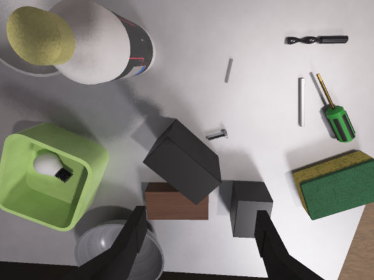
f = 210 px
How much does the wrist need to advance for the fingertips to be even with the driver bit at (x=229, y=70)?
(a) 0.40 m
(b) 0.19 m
(b) 0.19 m
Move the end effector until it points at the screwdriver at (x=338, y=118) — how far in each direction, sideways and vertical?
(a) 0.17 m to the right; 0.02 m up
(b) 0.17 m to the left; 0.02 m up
(a) 0.17 m to the right; 0.02 m up
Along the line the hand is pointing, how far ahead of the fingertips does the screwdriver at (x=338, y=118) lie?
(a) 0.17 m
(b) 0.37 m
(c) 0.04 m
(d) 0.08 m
(a) 0.17 m
